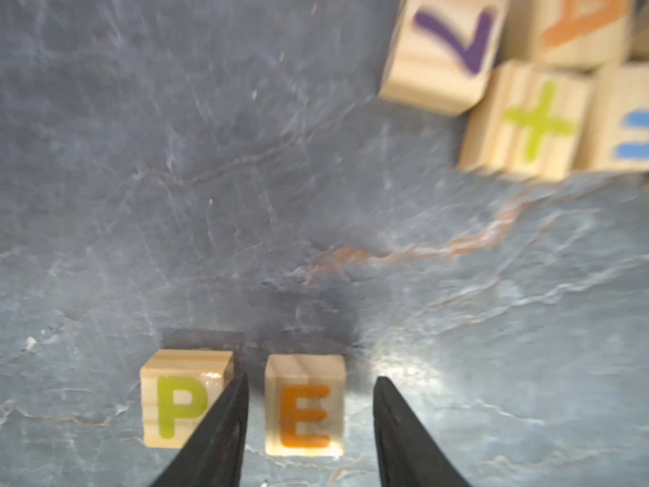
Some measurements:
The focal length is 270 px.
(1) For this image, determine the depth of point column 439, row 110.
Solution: 4 inches
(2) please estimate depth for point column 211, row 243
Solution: 4 inches
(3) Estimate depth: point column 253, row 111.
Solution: 4 inches
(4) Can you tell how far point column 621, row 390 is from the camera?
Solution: 5 inches
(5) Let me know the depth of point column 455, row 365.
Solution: 5 inches
